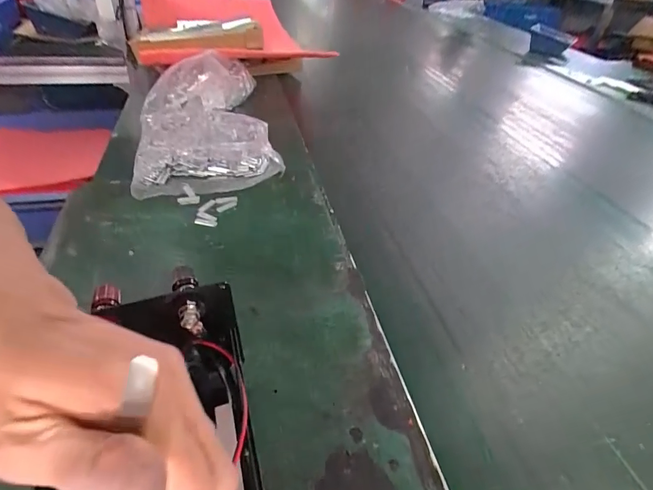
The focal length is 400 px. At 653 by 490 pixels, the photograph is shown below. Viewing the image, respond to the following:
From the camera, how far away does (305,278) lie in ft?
1.262

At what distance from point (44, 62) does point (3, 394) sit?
0.868m

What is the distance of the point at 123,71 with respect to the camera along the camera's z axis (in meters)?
0.794

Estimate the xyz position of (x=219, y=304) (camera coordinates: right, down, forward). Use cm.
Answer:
(-6.6, 3.7, 24.5)

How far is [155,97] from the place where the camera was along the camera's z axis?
573mm

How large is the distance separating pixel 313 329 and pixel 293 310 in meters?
0.028

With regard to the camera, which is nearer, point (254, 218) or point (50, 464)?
point (50, 464)

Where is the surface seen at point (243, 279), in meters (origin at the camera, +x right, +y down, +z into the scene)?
(-0.079, 0.033, 0.378)

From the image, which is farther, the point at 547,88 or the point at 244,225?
the point at 547,88

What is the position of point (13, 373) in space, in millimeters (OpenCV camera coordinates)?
(-103, 42, 131)

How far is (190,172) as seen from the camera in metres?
0.492

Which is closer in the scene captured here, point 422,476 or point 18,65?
point 422,476

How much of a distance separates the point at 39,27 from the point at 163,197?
62.6cm

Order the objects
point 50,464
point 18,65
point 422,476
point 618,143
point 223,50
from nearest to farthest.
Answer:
point 50,464
point 422,476
point 223,50
point 18,65
point 618,143

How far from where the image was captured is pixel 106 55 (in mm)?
794

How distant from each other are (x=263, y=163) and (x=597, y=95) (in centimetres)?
104.2

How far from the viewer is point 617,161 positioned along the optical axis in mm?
1337

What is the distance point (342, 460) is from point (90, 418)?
178 millimetres

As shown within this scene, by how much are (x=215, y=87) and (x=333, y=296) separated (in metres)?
0.431

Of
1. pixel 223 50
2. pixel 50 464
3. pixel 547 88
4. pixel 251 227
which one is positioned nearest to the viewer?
pixel 50 464

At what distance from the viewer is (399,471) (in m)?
0.254

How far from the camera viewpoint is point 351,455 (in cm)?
26.1

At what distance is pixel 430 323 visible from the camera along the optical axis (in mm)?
358
